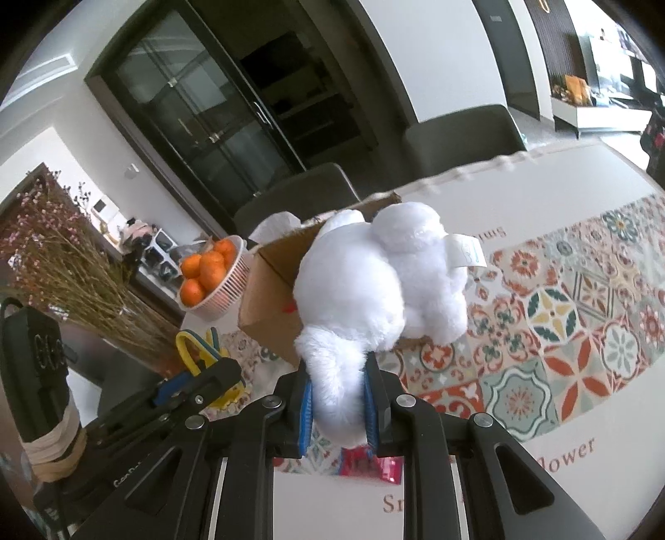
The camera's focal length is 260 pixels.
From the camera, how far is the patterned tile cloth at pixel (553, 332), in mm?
249 mm

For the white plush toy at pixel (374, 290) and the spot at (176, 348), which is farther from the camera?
the spot at (176, 348)

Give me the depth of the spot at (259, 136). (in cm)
129.5 cm

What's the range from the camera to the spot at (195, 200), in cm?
154.9 cm

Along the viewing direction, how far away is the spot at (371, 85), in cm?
115.7 cm

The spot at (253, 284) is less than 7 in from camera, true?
no

